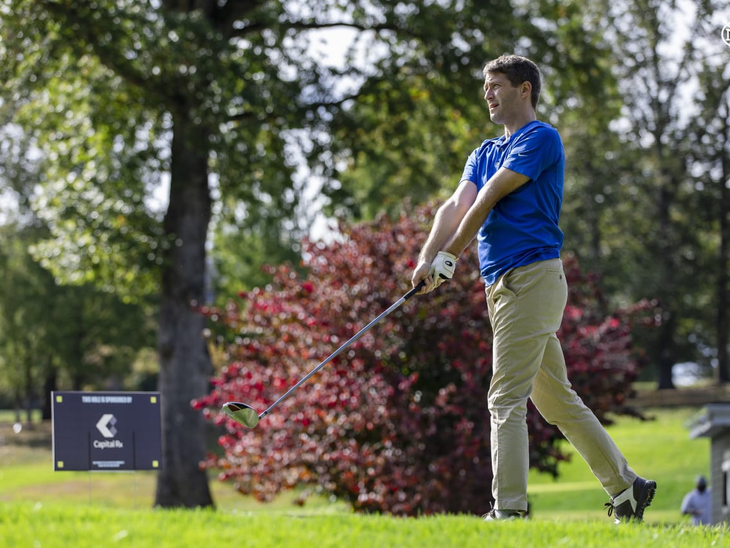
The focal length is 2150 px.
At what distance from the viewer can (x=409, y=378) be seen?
2205 centimetres

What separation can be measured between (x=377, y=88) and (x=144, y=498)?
70.2 ft

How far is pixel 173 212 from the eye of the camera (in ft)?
111

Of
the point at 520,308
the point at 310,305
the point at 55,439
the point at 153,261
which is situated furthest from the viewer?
the point at 153,261

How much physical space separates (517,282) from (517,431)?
2.44 feet

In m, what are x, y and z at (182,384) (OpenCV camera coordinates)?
(-2.82, 1.71, 33.33)

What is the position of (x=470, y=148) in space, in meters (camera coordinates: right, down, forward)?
(1.91, -2.25, 38.76)

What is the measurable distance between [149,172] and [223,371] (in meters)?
8.81

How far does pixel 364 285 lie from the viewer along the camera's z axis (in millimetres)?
23422

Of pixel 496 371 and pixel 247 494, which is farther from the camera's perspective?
pixel 247 494

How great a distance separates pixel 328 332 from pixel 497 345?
12.7 meters

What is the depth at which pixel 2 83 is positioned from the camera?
32257mm

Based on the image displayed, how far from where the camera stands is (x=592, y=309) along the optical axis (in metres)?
29.0

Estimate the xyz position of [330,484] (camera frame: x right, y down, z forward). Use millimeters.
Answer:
(-378, 2286, 23452)

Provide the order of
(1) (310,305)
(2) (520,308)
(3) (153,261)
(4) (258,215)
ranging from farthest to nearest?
(4) (258,215)
(3) (153,261)
(1) (310,305)
(2) (520,308)

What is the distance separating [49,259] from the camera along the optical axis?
3416 cm

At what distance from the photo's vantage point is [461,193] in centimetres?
1150

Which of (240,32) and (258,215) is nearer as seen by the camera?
(240,32)

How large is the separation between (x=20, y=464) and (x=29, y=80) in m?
44.2

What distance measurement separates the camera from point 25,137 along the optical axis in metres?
75.7

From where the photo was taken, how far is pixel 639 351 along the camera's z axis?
31409 mm

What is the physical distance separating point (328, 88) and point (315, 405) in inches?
482

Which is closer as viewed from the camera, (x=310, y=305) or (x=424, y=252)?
(x=424, y=252)
